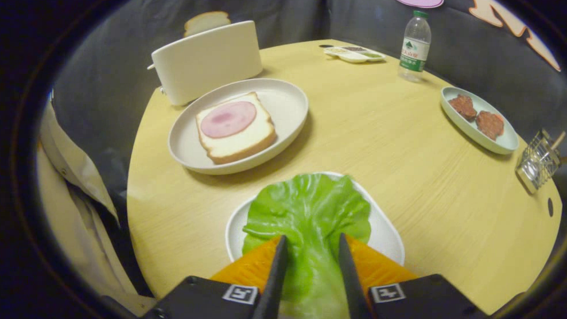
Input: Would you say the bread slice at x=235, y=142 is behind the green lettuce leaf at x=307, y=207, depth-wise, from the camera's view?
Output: Yep.
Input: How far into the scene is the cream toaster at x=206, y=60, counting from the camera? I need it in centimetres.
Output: 29.5 centimeters.
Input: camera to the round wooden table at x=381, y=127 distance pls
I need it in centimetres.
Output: 23.3 centimeters.
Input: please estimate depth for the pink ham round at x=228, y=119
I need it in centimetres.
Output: 24.8 centimeters.
